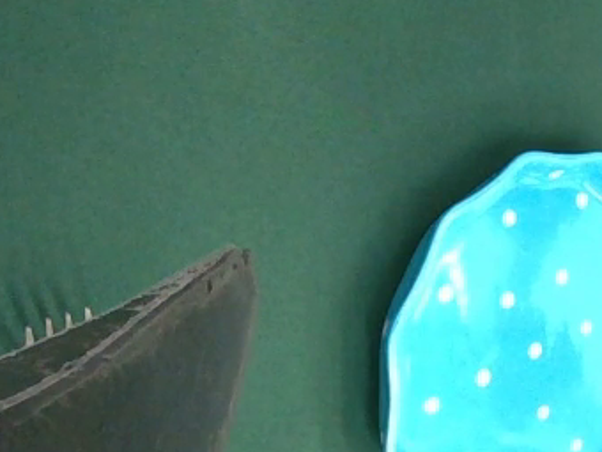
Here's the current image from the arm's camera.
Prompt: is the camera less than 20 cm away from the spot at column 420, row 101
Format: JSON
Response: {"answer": false}

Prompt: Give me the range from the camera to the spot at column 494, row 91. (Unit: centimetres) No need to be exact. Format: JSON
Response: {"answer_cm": 34}

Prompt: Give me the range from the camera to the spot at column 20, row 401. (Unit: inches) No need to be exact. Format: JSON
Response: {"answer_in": 3}

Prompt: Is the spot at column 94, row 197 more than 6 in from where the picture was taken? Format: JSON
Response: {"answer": true}

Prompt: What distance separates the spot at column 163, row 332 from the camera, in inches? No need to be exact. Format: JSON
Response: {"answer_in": 5}

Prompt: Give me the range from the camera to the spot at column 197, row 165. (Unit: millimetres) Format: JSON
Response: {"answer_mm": 286}

